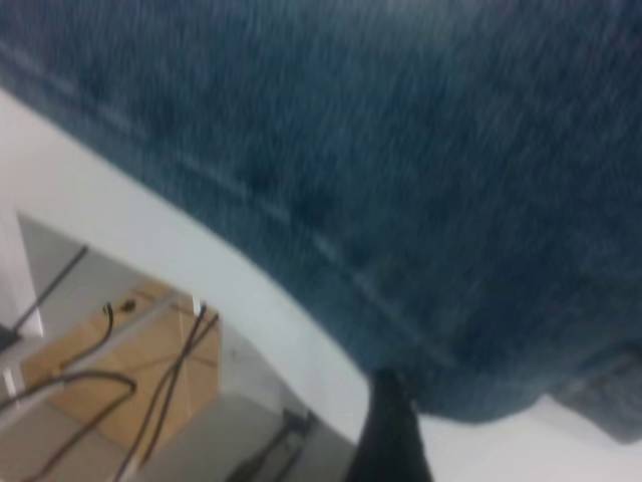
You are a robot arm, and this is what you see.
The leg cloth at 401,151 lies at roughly 123 millimeters from the camera.
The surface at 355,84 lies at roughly 121 millimeters from the camera.
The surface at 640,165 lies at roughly 106 millimeters from the camera.
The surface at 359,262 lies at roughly 139 millimeters from the camera.
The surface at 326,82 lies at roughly 124 millimeters from the camera.
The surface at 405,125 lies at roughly 120 millimeters from the camera.
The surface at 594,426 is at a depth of 130 millimeters.
